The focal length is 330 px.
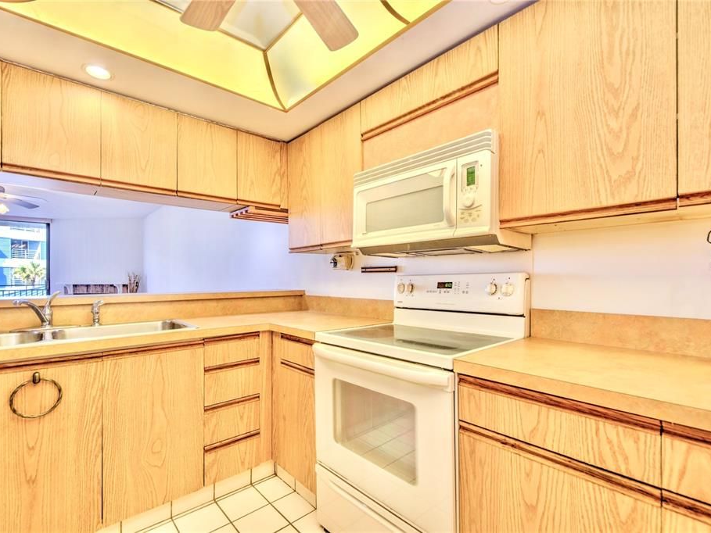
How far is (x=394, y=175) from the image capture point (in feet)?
5.08

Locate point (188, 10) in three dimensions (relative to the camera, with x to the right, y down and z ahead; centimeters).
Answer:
(-56, -85, 110)

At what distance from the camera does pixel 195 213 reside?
4.78m

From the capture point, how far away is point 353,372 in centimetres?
136

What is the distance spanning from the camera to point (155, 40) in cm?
155

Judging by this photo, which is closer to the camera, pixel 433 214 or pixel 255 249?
pixel 433 214

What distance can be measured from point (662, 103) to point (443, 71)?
2.63 feet

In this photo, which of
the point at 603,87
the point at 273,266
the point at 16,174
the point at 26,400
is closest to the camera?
the point at 603,87

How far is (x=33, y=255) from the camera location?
615 centimetres

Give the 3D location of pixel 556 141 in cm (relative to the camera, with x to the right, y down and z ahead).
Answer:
(68, -42, 112)

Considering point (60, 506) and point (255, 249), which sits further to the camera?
point (255, 249)

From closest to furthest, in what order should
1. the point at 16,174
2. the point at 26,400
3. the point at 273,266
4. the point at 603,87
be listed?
the point at 603,87
the point at 26,400
the point at 16,174
the point at 273,266

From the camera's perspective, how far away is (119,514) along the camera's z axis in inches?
56.8

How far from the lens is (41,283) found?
6211 millimetres

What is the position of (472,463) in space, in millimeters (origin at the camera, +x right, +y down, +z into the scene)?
(359, 605, 1018)

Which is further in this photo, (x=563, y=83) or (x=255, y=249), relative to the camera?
(x=255, y=249)

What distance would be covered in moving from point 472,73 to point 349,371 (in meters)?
1.32

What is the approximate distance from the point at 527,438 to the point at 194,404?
1.50 meters

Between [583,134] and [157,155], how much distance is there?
2060mm

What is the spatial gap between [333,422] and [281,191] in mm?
1618

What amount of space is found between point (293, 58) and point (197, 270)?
12.7ft

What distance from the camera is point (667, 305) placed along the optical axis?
111 centimetres

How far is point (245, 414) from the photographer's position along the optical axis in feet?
5.98
